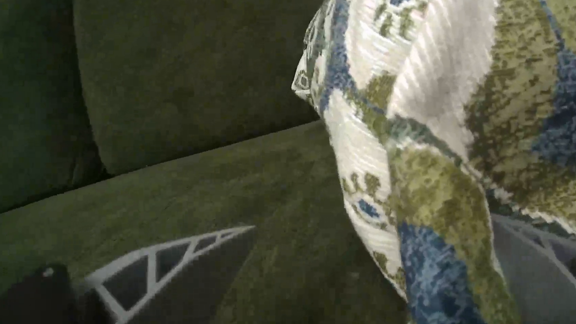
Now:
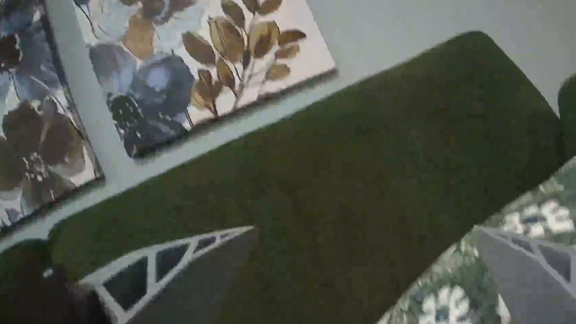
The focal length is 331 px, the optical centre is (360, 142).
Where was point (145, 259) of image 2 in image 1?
on the gripper
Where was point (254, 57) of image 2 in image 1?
out of view
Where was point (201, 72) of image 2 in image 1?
out of view
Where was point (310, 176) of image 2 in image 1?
out of view
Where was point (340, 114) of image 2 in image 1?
out of view
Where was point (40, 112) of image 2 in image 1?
out of view
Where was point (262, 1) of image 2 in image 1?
out of view
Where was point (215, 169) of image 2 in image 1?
out of view
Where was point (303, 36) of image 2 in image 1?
out of view
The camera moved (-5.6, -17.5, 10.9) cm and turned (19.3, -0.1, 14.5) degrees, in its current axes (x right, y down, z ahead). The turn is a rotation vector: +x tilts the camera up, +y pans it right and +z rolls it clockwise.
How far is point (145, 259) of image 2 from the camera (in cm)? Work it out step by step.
In image 1: it moves with the camera, so can't triangulate
Depth ≈ 7.4 cm
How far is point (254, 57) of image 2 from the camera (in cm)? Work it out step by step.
In image 1: out of view, so can't triangulate
Depth ≈ 90.7 cm
